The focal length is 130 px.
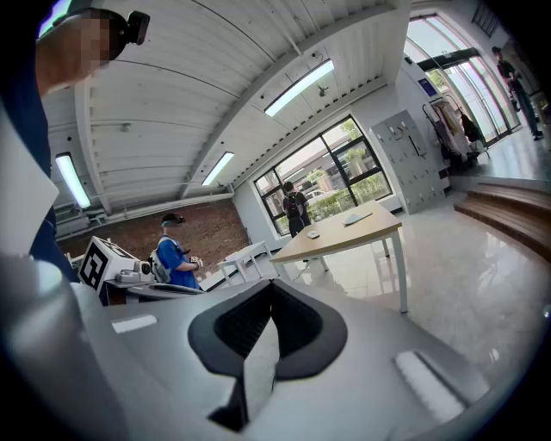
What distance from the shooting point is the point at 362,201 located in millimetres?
2841

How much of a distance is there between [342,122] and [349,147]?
67.2 cm

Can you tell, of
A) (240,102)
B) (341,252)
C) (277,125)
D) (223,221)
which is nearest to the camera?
(240,102)

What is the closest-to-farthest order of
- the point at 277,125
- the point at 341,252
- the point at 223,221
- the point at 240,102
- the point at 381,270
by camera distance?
1. the point at 381,270
2. the point at 240,102
3. the point at 341,252
4. the point at 277,125
5. the point at 223,221

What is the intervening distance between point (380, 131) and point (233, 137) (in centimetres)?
278.7

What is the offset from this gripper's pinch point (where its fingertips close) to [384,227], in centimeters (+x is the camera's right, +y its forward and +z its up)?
(61.6, 47.8, -1.7)

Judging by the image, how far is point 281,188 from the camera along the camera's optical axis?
3.880 meters

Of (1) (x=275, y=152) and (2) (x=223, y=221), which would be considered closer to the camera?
(1) (x=275, y=152)

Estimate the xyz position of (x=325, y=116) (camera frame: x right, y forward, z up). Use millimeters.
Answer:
(1163, 2418, 2244)

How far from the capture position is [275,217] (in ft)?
13.948

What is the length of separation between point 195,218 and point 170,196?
3.064 feet

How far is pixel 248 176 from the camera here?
3.947 meters

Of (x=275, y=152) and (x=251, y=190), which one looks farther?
(x=251, y=190)

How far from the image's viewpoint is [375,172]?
250.0cm

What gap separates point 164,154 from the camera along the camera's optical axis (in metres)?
1.663

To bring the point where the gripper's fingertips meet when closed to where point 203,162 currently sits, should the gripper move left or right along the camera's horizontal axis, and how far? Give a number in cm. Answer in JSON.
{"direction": "left", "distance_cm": 134.4}

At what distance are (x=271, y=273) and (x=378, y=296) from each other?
6.949ft

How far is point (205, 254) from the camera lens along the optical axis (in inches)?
128.98

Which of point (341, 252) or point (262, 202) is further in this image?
point (262, 202)

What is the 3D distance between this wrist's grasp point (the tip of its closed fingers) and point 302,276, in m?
2.087

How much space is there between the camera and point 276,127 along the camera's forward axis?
2.513m

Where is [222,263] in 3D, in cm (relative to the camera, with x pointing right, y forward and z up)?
(-83.2, 194.5, -79.1)

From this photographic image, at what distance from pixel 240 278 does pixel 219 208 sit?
2.331 meters

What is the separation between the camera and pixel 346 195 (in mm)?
3032

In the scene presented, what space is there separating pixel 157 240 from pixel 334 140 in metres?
4.944

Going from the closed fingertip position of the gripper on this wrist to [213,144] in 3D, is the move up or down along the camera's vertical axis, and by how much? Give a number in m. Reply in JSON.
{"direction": "up", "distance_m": 1.240}

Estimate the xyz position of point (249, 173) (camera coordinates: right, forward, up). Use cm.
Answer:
(-77.2, 390.6, 130.4)
